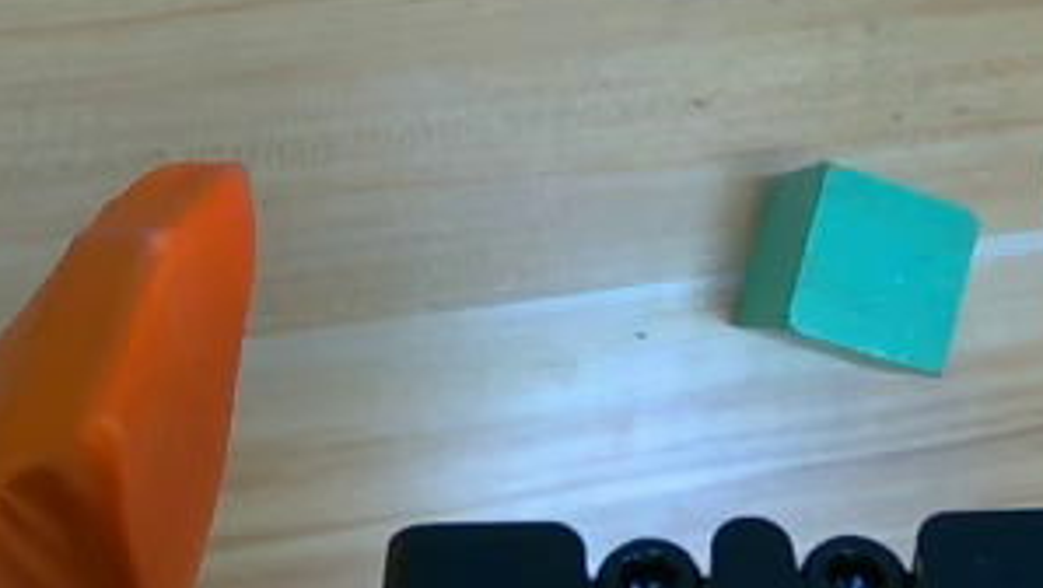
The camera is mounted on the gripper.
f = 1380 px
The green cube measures 5.0 centimetres across.
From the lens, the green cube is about 31.6 centimetres away.
